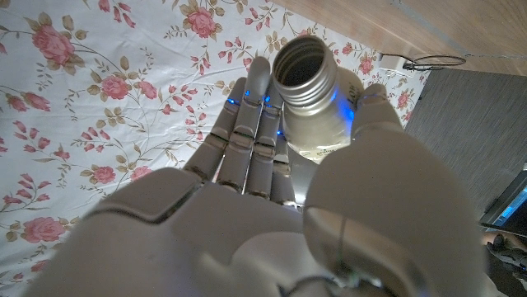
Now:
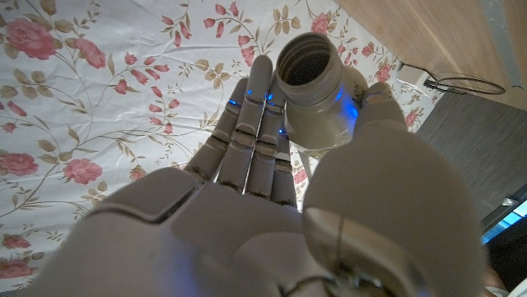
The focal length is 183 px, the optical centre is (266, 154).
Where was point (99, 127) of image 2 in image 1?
[153, 141]
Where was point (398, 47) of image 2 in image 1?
[373, 43]
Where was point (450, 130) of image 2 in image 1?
[456, 106]
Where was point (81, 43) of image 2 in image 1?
[142, 84]
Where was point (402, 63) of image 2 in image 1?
[381, 54]
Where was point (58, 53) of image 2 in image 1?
[129, 93]
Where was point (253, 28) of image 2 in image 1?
[253, 51]
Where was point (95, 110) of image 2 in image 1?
[150, 129]
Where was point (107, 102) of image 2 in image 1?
[158, 122]
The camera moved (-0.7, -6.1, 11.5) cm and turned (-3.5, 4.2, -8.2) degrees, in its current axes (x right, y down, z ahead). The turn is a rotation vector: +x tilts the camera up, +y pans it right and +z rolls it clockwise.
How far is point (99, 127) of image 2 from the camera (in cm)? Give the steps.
Same point in image 1: (153, 141)
Lens distortion: small
Without the rotation = (153, 141) rotated by (3.5, -4.2, 8.2) degrees = (137, 111)
Shift in x = 137 - 99 = 38 px
Pixels from centre = 137 - 266 = -129 px
Depth = (focal length × move right - pixels from centre × move ahead) / shift = (183 × (-0.7) - (-129) × 11.5) / 38 = (-128.1 - (-1483.5)) / 38 = 1355.4 / 38 = 35.7 cm
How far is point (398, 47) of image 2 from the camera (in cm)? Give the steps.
Same point in image 1: (373, 43)
Lens distortion: small, but non-square pixels can throw off triangulation
Estimated depth ≈ 49.2 cm
